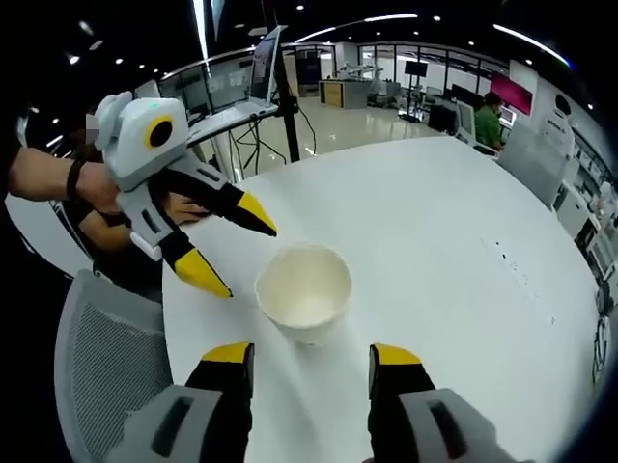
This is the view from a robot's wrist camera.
> Estimate depth: the surface at [409, 112]. (Unit: cm) A rough figure will do. Digits only.
335
> Find the depth of the surface at [334, 110]. (Unit: cm) A rough figure will do. Digits only.
374
> Is the distance from the camera to the surface at [454, 387] greater than the distance to the surface at [431, 262]? (yes/no)
No.
> What's the range from the camera to the surface at [454, 248] in cm? A rough figure will do. Digits only.
29
> How far is the surface at [410, 307] from where the picture was taken in cm? A rough figure will do. Digits only.
24
> Looking at this photo, what's the depth of the surface at [291, 129] in cm? A rough figure will do. Digits only.
62
> How far are the surface at [409, 112] and the surface at [454, 248] from each other in cm? A rough figure will do. Digits only.
467
